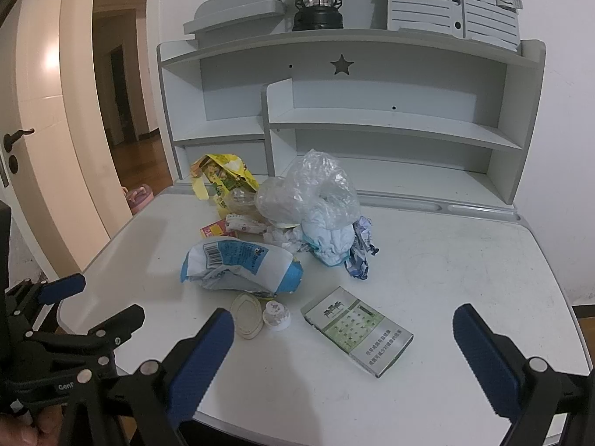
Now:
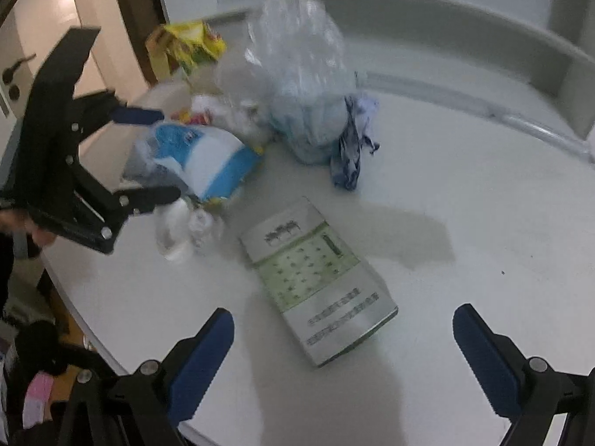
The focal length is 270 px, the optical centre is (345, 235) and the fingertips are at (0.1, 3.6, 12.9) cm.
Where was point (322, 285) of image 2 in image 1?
[368, 333]
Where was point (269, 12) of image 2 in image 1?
[307, 166]
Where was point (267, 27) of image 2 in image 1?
[306, 177]
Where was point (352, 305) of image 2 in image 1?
[388, 338]
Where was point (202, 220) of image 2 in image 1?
[277, 307]
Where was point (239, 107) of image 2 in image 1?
[274, 228]
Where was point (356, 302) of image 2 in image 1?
[390, 337]
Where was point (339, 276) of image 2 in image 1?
[376, 326]
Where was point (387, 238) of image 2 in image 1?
[393, 302]
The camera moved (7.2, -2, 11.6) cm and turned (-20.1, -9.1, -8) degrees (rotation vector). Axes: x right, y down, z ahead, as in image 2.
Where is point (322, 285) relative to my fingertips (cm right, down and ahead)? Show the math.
Match in image 1: (368, 333)
Lens distortion: small
Without the rotation = (368, 333) rotated by (20.1, 9.1, 8) degrees = (403, 240)
Shift in x = 403 - 322 = 81 px
Pixels from centre = 403 - 345 = 58 px
Depth = (focal length * move right - pixels from centre * move ahead) / shift = (270 * 7.2 - 58 * 11.6) / 81 = (1944 - 672.8) / 81 = 1271.2 / 81 = 15.7 cm
Right of the camera = (x - centre x) * depth / focal length = (322 - 345) * 15.7 / 270 = -1.3 cm
Down from the camera = (y - centre y) * depth / focal length = (285 - 235) * 15.7 / 270 = 2.9 cm
Offset = (right, down, depth) - fingertips = (-1.3, 2.9, 15.7) - (0.1, 3.6, 12.9) = (-1.4, -0.7, 2.8) cm
Would the fingertips close on that exact spot? no
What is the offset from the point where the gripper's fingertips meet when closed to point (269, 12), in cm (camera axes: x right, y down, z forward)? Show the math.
Match in image 1: (307, 166)
Lens distortion: too large to triangulate
Depth by eye ~ 13.4 cm
Right of the camera ~ -5.3 cm
Down from the camera ~ -15.7 cm
Offset = (right, down, depth) - fingertips = (-5.3, -15.7, 13.4) - (0.1, 3.6, 12.9) = (-5.4, -19.3, 0.5) cm
Would the fingertips close on that exact spot? no
